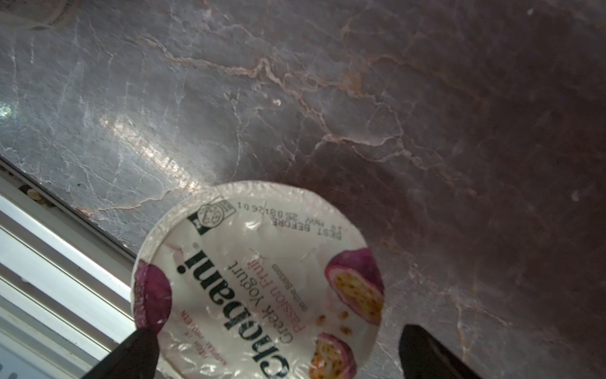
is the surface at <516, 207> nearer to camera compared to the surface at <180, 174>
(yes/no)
No
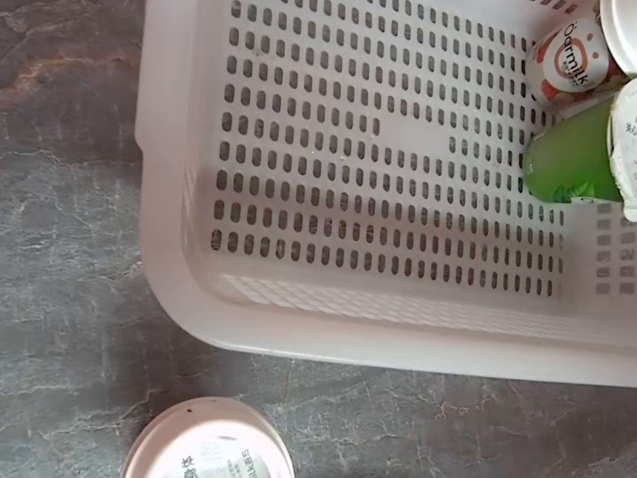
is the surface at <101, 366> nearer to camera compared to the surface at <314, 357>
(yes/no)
No
